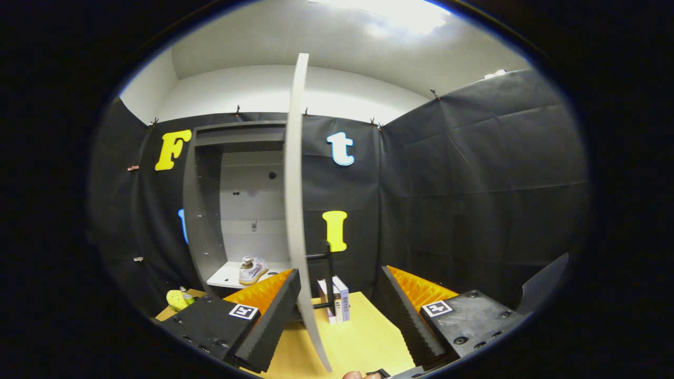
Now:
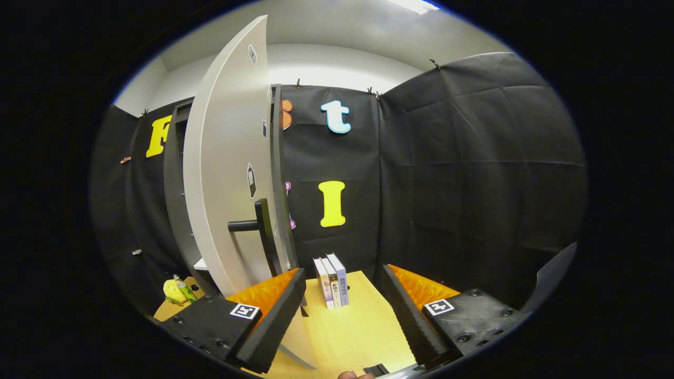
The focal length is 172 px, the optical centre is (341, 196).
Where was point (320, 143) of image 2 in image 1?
[325, 175]
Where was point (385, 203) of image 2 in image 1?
[384, 230]
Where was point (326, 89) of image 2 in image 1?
[332, 120]
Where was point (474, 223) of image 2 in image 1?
[465, 248]
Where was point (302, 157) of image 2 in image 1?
[309, 186]
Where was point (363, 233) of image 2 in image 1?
[362, 259]
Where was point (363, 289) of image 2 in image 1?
[362, 307]
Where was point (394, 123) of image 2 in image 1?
[394, 155]
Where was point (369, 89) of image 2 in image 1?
[372, 120]
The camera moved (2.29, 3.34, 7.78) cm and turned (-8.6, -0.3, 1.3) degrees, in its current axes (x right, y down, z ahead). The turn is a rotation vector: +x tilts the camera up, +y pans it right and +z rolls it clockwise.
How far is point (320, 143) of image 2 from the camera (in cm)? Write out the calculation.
In image 1: (325, 175)
Lens distortion: too large to triangulate
Estimated depth ≈ 87.6 cm
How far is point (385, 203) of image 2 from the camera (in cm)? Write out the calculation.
In image 1: (384, 230)
Lens distortion: too large to triangulate
Estimated depth ≈ 98.7 cm
